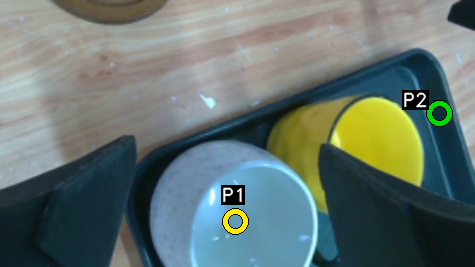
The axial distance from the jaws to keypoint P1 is 0.2 inches.
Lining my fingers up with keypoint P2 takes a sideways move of 9.1 inches to the right.
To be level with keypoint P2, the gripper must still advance 5.4 inches.
